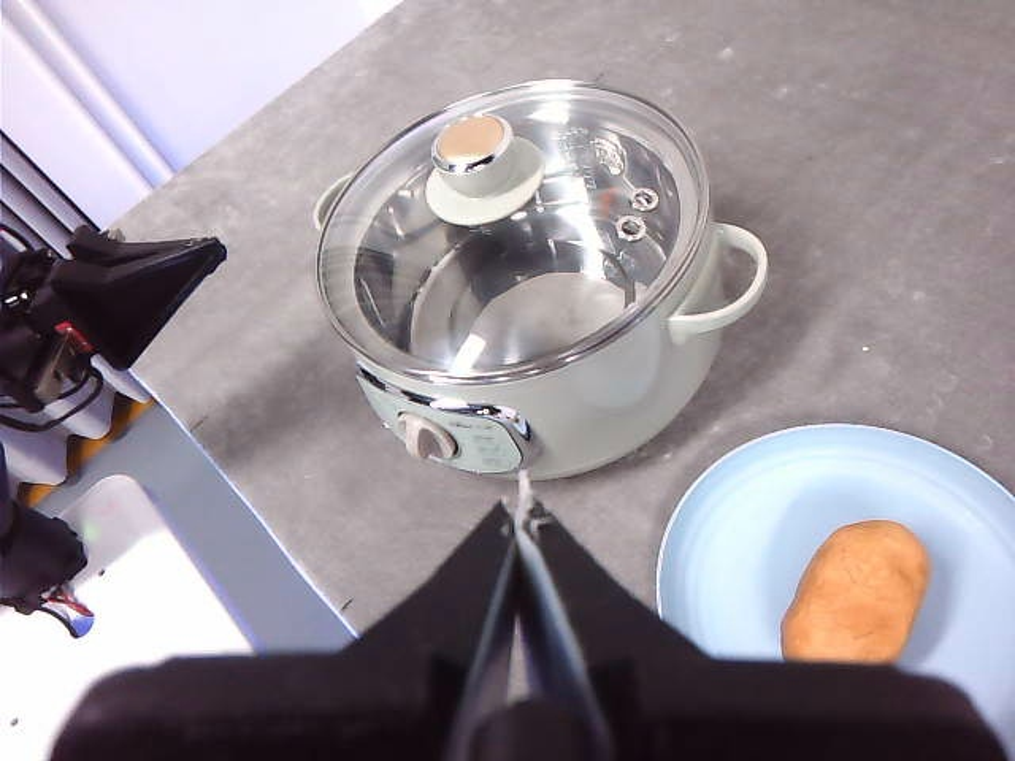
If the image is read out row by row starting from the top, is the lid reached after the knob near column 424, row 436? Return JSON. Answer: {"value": "no"}
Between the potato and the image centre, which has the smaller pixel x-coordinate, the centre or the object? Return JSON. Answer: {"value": "the centre"}
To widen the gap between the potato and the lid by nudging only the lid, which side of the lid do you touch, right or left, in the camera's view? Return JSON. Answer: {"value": "right"}
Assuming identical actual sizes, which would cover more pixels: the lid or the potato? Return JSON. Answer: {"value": "the potato"}
